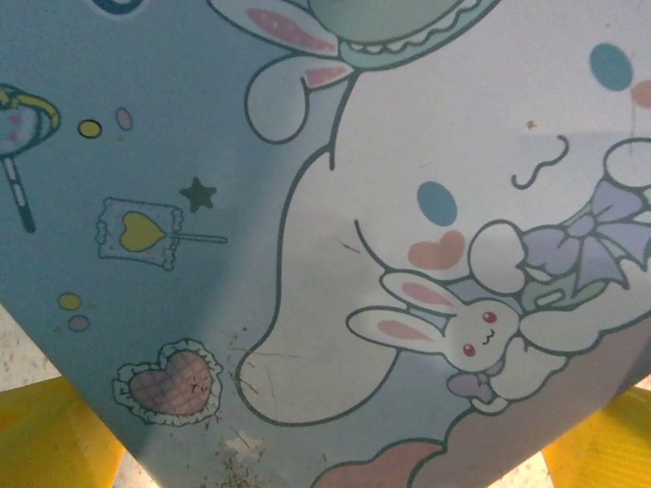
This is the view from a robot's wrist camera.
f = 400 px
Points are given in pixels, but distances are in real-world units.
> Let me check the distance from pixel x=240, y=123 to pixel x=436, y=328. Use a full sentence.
The actual distance between pixel x=240, y=123 and pixel x=436, y=328 is close to 0.048 metres.
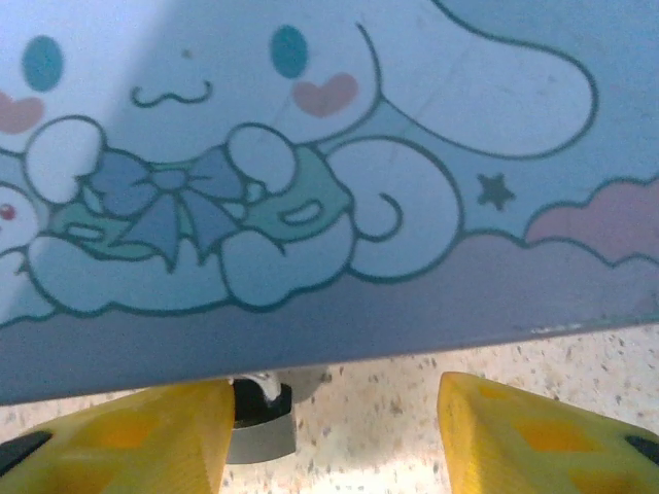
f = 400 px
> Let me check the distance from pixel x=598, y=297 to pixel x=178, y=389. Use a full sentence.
The actual distance between pixel x=598, y=297 and pixel x=178, y=389 is close to 0.074 metres.
